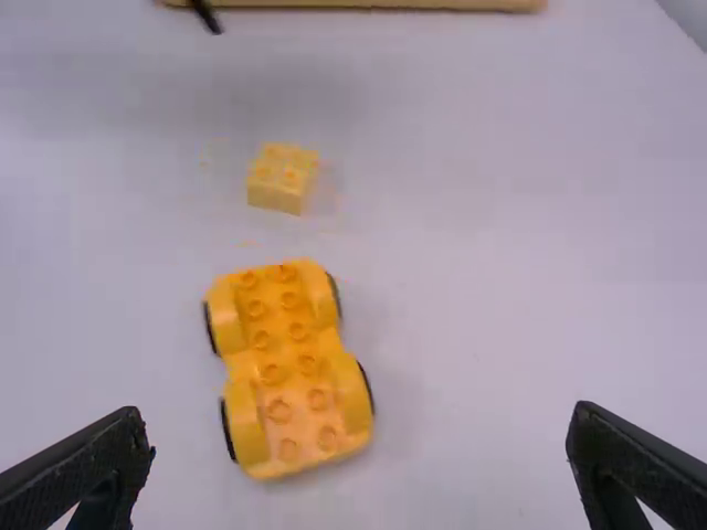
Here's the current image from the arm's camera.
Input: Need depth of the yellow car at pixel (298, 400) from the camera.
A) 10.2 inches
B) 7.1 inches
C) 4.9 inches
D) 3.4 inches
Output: B
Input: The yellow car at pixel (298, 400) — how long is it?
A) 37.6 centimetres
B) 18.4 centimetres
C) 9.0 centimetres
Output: C
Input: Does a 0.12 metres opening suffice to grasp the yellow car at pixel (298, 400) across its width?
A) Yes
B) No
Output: A
